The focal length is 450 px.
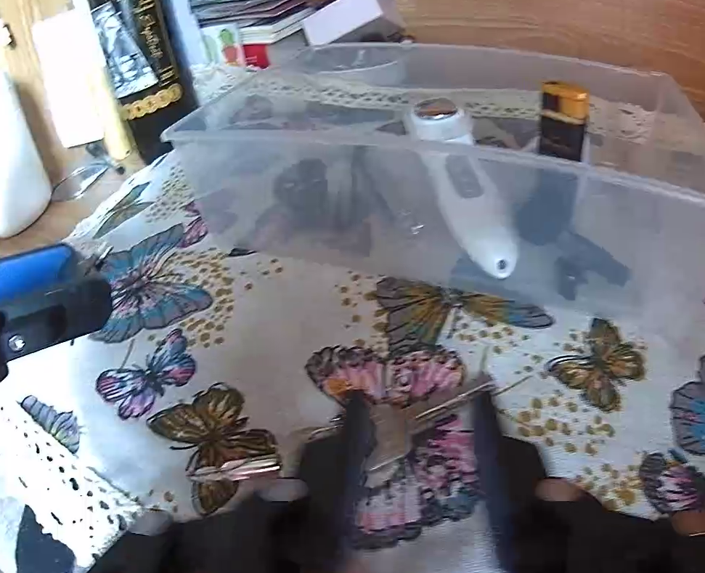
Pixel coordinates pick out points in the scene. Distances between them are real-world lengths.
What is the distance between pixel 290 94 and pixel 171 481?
0.253m

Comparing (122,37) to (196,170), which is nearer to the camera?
(196,170)

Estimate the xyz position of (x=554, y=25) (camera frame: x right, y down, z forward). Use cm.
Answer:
(17.5, -24.2, 33.0)

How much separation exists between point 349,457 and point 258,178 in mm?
141

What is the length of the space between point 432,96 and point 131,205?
0.241 m

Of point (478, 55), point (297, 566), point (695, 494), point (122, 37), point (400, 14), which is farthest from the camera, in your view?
point (400, 14)

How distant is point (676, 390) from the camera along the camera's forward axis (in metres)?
0.141

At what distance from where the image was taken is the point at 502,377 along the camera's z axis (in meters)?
0.163

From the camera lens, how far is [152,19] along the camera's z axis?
29.4 centimetres

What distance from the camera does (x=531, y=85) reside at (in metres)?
0.259

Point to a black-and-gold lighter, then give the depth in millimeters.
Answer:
[561, 121], 173 millimeters

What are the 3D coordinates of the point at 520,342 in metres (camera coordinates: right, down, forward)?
(0.068, 0.023, 0.172)

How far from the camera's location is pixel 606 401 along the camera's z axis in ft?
0.479

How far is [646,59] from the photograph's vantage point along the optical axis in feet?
1.008

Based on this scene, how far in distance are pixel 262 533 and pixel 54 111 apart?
1.653 feet

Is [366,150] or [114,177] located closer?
[366,150]

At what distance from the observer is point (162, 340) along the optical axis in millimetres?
204

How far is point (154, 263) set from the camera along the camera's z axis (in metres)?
0.247
